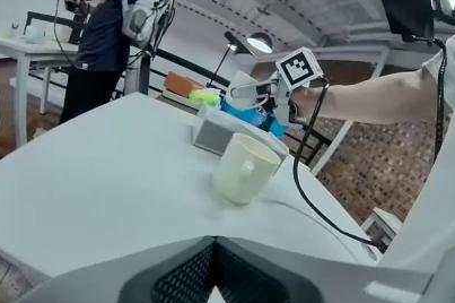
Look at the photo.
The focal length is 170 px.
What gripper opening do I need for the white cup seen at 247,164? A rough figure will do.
7 centimeters
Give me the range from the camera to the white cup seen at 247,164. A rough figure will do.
23 centimeters
